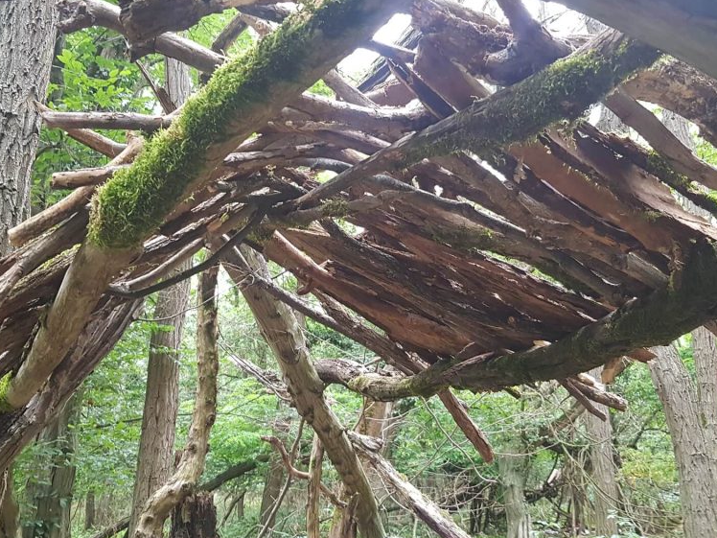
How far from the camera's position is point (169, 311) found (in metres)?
5.61

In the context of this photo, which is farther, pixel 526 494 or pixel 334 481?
pixel 526 494

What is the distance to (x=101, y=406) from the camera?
259 inches

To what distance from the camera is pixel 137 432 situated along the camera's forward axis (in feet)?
21.7

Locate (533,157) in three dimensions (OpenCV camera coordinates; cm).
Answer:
(35, -22, 110)

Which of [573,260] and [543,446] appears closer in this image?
[573,260]

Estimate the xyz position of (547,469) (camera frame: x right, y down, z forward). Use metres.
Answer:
(3.75, 3.96, 10.87)

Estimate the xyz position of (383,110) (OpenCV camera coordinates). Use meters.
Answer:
(0.06, -0.35, 1.23)

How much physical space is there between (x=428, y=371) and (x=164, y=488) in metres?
1.55

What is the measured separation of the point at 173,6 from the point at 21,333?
1.23 meters

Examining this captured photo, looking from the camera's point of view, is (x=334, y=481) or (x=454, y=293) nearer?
(x=454, y=293)

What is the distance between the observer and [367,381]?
2.48m

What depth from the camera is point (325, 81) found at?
1268mm

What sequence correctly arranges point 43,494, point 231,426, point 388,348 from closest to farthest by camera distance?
point 388,348 < point 43,494 < point 231,426

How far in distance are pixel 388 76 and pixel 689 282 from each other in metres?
0.99

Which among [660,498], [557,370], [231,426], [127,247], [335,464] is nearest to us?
[127,247]

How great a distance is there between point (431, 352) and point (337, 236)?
0.65 metres

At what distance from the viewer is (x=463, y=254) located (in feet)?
5.02

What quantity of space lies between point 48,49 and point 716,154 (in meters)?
5.58

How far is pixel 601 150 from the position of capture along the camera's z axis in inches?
44.3

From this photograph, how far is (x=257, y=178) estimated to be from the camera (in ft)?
4.79

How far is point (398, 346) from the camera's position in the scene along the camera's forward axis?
2.18m

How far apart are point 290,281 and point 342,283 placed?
4.43 m
